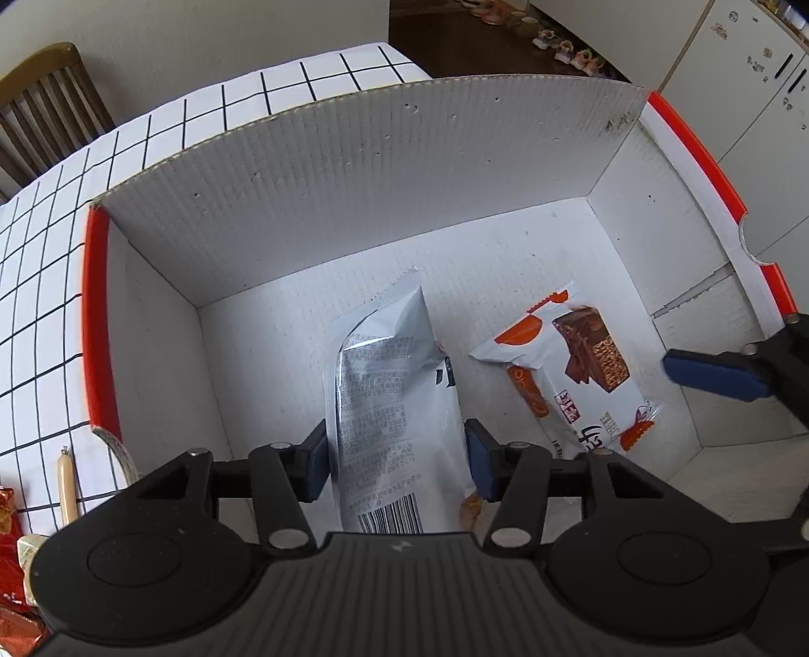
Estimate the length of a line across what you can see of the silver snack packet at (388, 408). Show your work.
Actual size ≈ 4.8 cm
Endpoints: (326, 420), (457, 395)
Apparent size = √((457 − 326)² + (420 − 395)²) = 133 px
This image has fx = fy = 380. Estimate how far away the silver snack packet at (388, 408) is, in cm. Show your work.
Depth = focal length × actual size ÷ apparent size = 380 × 4.8 ÷ 133 = 13.7 cm
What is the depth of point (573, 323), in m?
0.18
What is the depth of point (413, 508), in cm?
12.3
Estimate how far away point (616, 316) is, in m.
0.21
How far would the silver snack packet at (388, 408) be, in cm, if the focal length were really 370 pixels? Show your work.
Depth = focal length × actual size ÷ apparent size = 370 × 4.8 ÷ 133 = 13.4 cm
